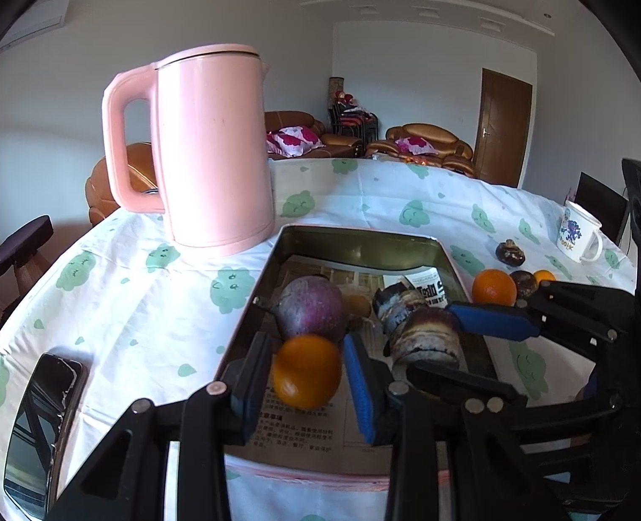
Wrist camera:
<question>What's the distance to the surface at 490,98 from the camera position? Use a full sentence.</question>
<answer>In this image, the depth of the surface at 490,98 is roughly 2.80 meters.</answer>
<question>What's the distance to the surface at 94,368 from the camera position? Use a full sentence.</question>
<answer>In this image, the depth of the surface at 94,368 is roughly 0.13 meters.</answer>
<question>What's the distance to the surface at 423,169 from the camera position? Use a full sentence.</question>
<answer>In this image, the depth of the surface at 423,169 is roughly 0.42 meters.</answer>
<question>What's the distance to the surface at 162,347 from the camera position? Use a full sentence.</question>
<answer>In this image, the depth of the surface at 162,347 is roughly 0.16 meters.</answer>
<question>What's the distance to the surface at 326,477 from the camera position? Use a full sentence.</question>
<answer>In this image, the depth of the surface at 326,477 is roughly 0.07 meters.</answer>
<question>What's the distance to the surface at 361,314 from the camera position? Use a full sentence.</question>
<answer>In this image, the depth of the surface at 361,314 is roughly 0.18 meters.</answer>
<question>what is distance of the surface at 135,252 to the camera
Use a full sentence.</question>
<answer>In camera coordinates, the surface at 135,252 has a depth of 0.26 meters.</answer>
